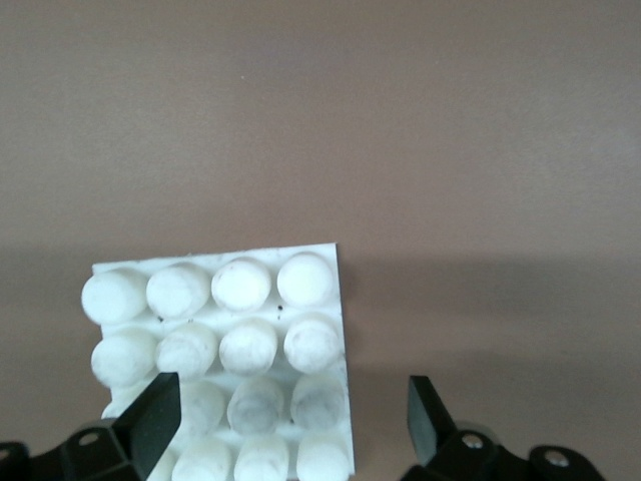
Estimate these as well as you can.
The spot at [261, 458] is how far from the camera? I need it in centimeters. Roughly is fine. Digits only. 20
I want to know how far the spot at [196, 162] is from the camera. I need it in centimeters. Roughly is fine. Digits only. 20
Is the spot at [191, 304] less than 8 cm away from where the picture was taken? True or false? False
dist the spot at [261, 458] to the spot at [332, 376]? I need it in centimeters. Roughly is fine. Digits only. 6
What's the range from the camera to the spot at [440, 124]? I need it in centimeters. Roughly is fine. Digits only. 20
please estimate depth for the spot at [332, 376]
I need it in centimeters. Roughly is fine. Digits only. 20
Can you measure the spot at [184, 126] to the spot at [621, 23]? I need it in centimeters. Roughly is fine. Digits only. 22
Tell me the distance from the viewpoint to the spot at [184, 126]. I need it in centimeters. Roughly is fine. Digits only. 20
